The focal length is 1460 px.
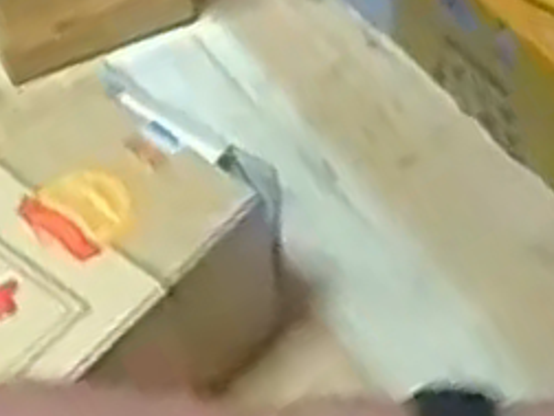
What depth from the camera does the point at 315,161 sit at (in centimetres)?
62.9

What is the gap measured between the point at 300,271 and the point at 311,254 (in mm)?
11

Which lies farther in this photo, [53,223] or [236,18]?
[236,18]

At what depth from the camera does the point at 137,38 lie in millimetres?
675

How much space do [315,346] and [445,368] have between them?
0.171 ft

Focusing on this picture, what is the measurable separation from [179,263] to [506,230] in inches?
6.50

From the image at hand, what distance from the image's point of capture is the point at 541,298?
575 millimetres

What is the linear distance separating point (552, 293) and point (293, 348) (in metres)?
0.105

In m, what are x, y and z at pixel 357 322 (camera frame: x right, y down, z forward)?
(0.032, 0.045, 0.579)

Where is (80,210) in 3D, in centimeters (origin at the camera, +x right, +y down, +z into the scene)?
(-6.7, 0.1, 50.4)

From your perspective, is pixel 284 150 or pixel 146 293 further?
pixel 284 150

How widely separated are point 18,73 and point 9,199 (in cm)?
17.0

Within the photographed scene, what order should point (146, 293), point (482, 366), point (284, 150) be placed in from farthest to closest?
point (284, 150), point (482, 366), point (146, 293)

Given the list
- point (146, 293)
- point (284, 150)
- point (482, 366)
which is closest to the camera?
point (146, 293)

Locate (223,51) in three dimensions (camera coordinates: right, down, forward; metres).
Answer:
(-0.024, -0.071, 0.667)

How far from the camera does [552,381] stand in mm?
552

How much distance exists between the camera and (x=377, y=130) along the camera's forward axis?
0.636 meters

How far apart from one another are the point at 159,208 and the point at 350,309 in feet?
0.374

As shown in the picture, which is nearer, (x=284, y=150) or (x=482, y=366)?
(x=482, y=366)

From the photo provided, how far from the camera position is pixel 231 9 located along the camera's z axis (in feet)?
2.227

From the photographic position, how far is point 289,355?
577 mm

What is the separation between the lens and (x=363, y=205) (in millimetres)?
611

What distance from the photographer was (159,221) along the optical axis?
1.634 ft
